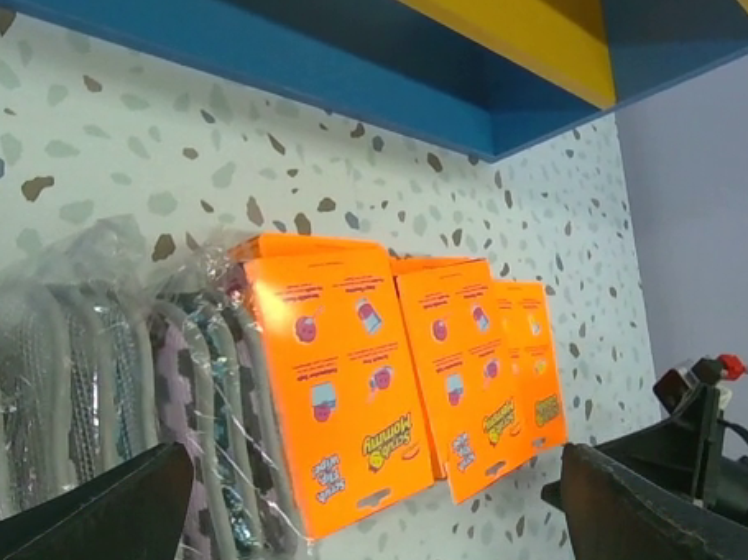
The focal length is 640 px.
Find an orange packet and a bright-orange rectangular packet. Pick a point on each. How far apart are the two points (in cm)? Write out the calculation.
Orange packet: at (326, 309), depth: about 35.6 cm
Bright-orange rectangular packet: at (520, 299), depth: about 57.4 cm
Gap in the image plane: about 14.7 cm
Depth gap = 57.4 - 35.6 = 21.8 cm
Total distance = sqrt(gap in the image plane^2 + depth gap^2) = sqrt(14.7^2 + 21.8^2) = 26.3 cm
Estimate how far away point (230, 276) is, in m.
0.317
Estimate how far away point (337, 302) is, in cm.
36.3
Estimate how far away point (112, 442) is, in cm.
25.8
